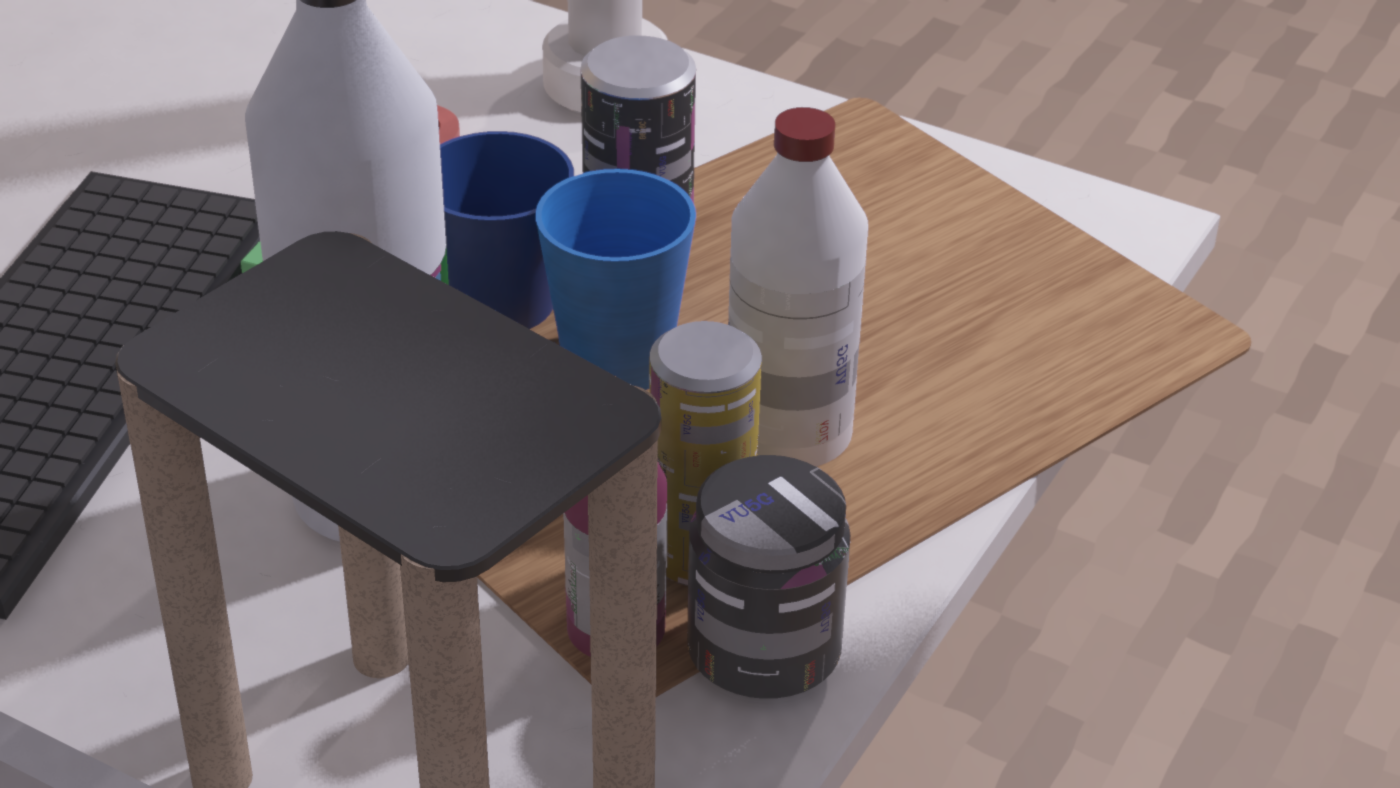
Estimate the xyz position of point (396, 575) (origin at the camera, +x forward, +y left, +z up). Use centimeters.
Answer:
(108.2, 14.2, -8.5)

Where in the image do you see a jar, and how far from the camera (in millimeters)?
[767, 576], 1053 millimeters

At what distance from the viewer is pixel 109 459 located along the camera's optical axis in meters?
1.22

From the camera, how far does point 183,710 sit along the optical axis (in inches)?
40.21

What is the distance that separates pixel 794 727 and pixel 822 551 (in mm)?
97

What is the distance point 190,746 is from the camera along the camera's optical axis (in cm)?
103.6

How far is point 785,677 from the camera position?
1.09 m

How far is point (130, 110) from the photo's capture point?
1503mm

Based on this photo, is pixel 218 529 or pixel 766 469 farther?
pixel 218 529

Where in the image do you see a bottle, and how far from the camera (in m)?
[801,290], 1.159 m

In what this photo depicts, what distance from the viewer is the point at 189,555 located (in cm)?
95.9

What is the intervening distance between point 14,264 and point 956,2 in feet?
6.42

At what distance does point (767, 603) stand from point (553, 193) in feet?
1.00

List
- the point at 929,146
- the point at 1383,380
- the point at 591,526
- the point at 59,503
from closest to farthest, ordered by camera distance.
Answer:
the point at 591,526
the point at 59,503
the point at 929,146
the point at 1383,380

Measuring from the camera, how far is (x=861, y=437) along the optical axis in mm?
1256

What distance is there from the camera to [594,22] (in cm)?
147.9

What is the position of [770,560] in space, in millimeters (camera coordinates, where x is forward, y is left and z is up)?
(1045, -32, -75)

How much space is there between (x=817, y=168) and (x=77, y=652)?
1.414ft

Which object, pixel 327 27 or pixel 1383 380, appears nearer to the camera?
pixel 327 27
